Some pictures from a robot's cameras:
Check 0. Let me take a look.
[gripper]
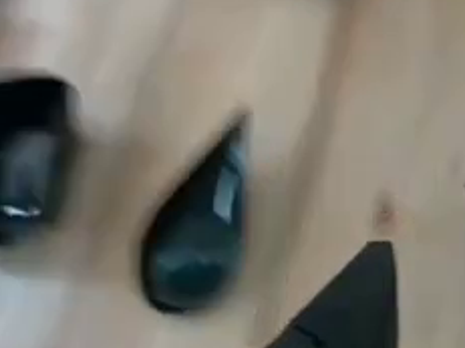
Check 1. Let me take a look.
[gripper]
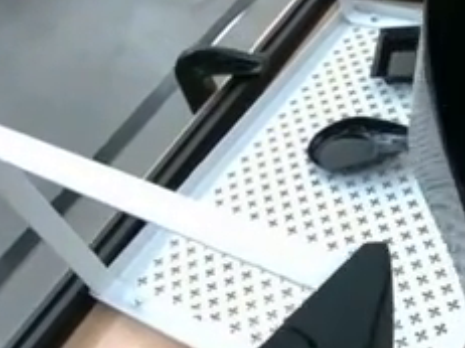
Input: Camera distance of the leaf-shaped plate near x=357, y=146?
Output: Its depth is about 0.443 m.
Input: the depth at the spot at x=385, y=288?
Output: Close to 0.086 m.
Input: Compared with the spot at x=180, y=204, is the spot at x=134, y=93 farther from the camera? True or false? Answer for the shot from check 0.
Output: True
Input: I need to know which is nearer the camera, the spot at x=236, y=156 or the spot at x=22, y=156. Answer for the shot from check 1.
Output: The spot at x=22, y=156 is closer.
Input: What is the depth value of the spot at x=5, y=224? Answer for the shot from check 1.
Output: 1.956 m, roughly.
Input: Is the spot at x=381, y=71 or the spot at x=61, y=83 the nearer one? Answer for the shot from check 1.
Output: That would be the spot at x=381, y=71.
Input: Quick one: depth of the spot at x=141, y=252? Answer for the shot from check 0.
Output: The depth is 0.317 m.
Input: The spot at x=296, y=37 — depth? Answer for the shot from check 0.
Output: I'd say 0.339 m.
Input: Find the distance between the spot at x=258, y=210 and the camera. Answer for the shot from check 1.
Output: Roughly 0.450 m from the viewpoint.
